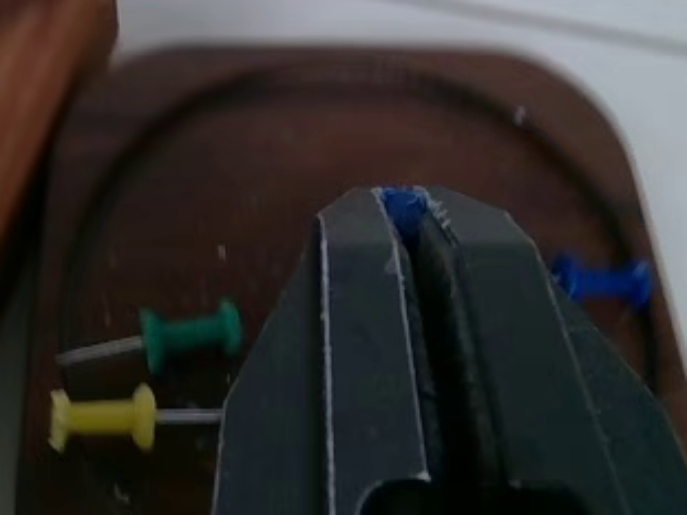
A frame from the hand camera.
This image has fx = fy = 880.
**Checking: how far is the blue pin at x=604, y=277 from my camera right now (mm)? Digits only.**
131

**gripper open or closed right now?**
Closed, or very nearly

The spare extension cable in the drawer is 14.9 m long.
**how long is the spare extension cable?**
The spare extension cable is 14.9 m long.

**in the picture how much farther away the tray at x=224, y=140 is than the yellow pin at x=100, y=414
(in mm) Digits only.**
22

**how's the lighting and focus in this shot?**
Dim and a bit blurry

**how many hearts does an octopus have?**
An octopus has three hearts.

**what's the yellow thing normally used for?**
Pinning paper to a board

